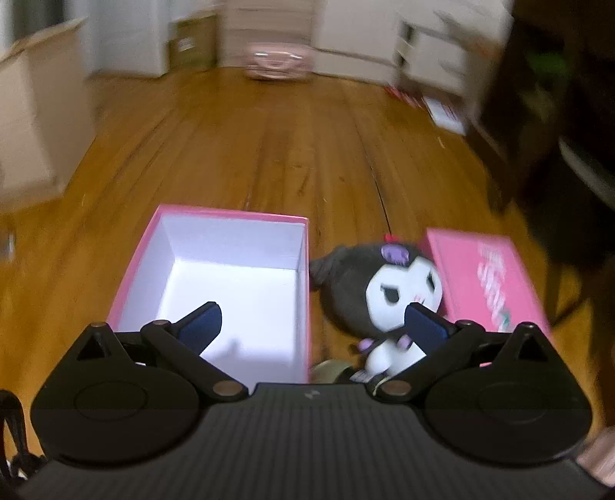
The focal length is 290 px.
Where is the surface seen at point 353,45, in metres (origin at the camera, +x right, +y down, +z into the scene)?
(0.191, -0.864, 1.043)

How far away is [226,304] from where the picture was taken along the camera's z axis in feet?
1.228

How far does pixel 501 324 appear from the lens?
1.102 feet

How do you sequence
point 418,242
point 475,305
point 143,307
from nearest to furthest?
point 143,307 < point 475,305 < point 418,242

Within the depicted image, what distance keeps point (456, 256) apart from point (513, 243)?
270 millimetres

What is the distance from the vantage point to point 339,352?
1.154ft

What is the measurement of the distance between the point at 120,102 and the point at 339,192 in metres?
0.931

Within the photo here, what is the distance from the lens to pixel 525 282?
396 mm

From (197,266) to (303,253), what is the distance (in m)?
0.167

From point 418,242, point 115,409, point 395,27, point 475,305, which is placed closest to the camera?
point 115,409

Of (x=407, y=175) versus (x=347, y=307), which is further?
(x=407, y=175)

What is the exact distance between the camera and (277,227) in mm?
359

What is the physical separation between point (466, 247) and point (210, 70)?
1271mm

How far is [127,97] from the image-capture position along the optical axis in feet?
2.817

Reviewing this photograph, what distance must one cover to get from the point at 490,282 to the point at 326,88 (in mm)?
962

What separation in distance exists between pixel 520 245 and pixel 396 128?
529 mm

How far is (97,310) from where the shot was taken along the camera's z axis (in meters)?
0.330

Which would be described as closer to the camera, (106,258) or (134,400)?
(134,400)

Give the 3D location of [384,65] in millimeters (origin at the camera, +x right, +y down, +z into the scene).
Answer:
(339, -809, 1107)

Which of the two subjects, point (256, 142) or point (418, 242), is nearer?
point (418, 242)

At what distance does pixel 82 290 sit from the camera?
343mm

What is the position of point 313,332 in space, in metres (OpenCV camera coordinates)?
(0.003, 0.118, 0.367)

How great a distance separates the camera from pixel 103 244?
410mm
